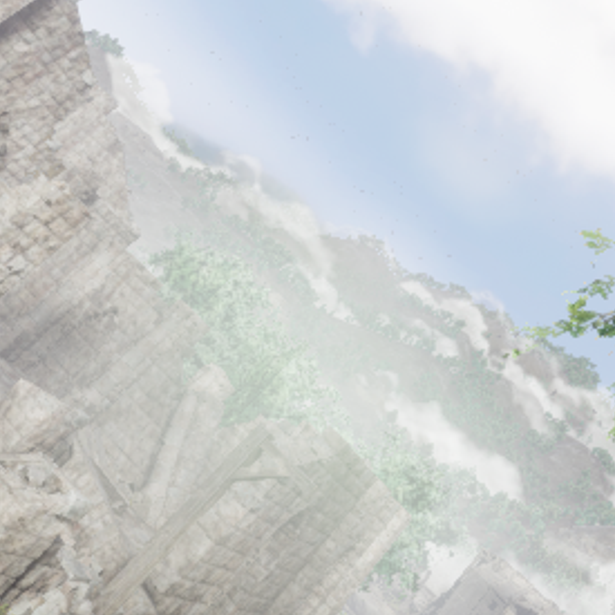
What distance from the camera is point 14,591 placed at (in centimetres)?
1363

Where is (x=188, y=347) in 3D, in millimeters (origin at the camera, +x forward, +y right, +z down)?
(29552, -4295, 1357)

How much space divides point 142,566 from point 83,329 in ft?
66.4

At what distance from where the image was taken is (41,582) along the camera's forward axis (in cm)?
1404

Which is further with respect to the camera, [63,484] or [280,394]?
[280,394]

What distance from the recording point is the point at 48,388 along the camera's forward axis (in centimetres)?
3060

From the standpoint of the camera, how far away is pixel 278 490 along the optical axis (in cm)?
1917

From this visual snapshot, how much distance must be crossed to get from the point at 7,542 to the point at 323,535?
13.5 metres

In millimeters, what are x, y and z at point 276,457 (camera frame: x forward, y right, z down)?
(12523, -386, 2390)

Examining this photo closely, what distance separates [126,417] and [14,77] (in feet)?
45.9

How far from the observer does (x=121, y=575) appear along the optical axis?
1245cm

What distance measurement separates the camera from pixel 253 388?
3771cm

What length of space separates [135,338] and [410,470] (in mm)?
15524

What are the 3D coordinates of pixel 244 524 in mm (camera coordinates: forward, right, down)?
(18845, -1302, 5144)

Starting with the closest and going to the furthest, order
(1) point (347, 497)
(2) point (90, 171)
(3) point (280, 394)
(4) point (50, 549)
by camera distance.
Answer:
(4) point (50, 549)
(1) point (347, 497)
(2) point (90, 171)
(3) point (280, 394)

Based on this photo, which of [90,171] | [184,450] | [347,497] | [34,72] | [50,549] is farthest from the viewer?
[90,171]

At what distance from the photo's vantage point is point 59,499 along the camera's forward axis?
12463mm

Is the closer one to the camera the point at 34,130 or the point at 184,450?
the point at 184,450

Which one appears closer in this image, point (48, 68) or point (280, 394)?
point (48, 68)

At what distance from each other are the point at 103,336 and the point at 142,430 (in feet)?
15.4

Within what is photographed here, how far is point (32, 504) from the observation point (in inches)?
470

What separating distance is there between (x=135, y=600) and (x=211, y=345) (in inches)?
970

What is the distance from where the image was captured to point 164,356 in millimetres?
29505
